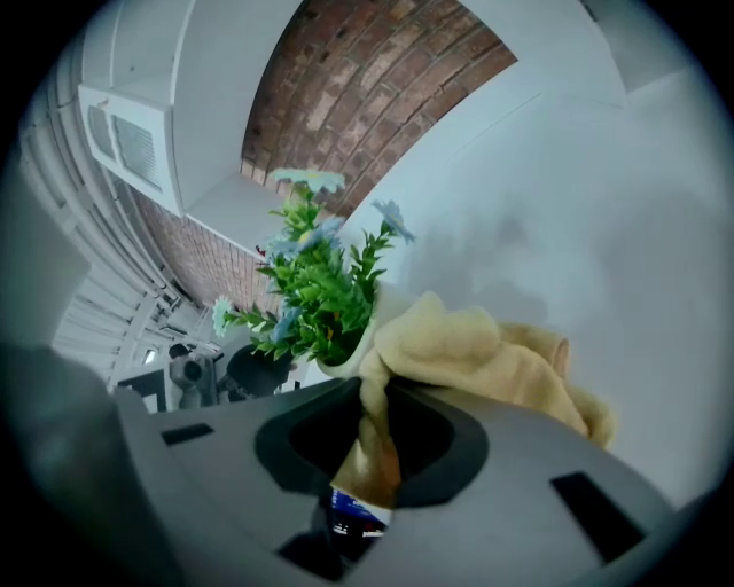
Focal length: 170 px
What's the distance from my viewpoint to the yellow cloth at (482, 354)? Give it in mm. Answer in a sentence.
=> From where the picture was taken, the yellow cloth at (482, 354) is about 91 millimetres away.
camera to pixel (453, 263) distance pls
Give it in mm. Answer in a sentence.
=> The estimated depth of pixel (453, 263) from the camera is 189 millimetres.
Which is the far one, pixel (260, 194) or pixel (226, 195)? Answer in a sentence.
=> Seen from the camera, of pixel (260, 194) and pixel (226, 195) the further one is pixel (260, 194).
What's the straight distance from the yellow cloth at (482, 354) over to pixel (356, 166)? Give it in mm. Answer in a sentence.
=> The distance separating the yellow cloth at (482, 354) and pixel (356, 166) is roughly 575 millimetres.
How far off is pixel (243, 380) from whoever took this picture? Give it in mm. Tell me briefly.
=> The camera is separated from pixel (243, 380) by 139 millimetres.
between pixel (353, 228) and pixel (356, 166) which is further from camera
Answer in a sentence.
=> Between pixel (353, 228) and pixel (356, 166), the one lying at greater depth is pixel (353, 228).
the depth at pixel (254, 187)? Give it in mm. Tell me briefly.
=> The camera's distance to pixel (254, 187) comes out to 458 millimetres.
